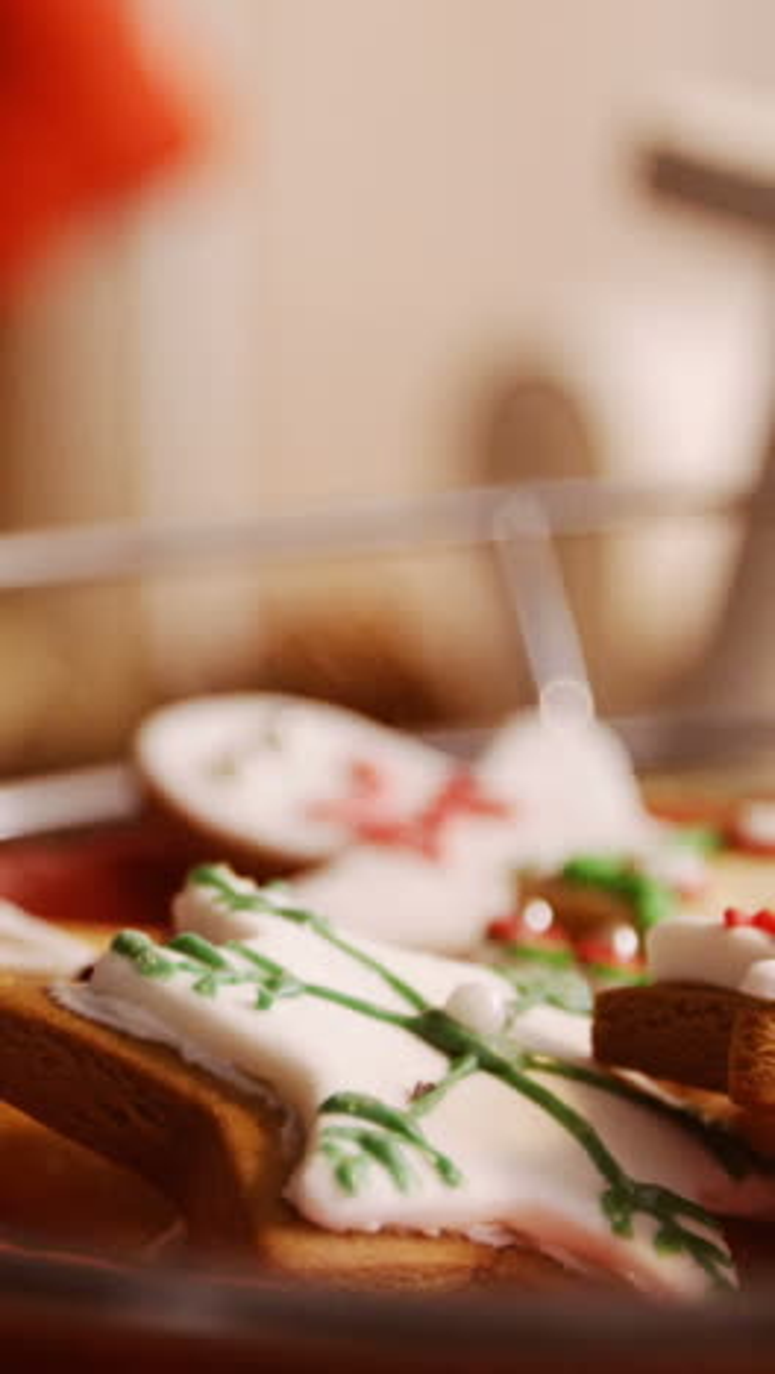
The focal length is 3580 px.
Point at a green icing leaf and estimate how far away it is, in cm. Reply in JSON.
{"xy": [623, 888], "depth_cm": 46.7}
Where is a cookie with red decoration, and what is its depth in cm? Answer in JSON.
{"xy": [295, 779], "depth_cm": 50.5}
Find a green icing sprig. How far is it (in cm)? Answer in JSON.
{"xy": [441, 1037], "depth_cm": 39.6}
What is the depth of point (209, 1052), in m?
0.39
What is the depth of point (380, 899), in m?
0.47
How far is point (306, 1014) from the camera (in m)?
0.39
